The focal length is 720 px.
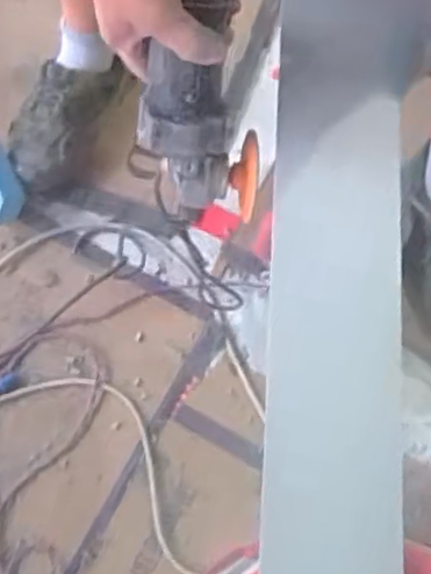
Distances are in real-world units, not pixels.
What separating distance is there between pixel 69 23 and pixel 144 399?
1.614 ft

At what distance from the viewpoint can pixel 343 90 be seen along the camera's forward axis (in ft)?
1.99

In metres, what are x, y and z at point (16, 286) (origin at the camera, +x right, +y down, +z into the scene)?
(-0.269, 0.000, 0.978)

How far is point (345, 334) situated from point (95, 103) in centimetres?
60.3

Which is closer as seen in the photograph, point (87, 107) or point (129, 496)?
point (129, 496)

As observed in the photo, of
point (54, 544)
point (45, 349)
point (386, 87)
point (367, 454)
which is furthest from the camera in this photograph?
point (45, 349)

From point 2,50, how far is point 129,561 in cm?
75.7

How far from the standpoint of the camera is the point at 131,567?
0.86m

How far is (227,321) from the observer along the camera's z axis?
96.8 cm

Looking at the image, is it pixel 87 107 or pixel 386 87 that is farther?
pixel 87 107

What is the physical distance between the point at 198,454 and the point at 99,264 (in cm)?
29.8

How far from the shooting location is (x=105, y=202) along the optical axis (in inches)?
39.97

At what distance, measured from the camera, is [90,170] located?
41.23 inches

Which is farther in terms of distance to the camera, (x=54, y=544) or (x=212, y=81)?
(x=54, y=544)

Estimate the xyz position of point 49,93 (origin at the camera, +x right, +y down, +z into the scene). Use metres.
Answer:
(-0.227, -0.263, 0.992)

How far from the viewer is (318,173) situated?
1.956 feet

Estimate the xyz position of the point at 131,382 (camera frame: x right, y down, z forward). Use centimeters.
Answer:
(-10.9, 12.6, 93.7)

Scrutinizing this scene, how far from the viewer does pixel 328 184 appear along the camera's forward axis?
1.951ft

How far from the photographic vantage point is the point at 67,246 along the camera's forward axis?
99.7 centimetres

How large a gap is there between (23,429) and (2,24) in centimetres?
61.4

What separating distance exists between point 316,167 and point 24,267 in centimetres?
52.4

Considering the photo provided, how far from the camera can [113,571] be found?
85.8cm

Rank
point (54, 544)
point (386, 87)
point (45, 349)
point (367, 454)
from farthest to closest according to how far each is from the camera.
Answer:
point (45, 349), point (54, 544), point (386, 87), point (367, 454)
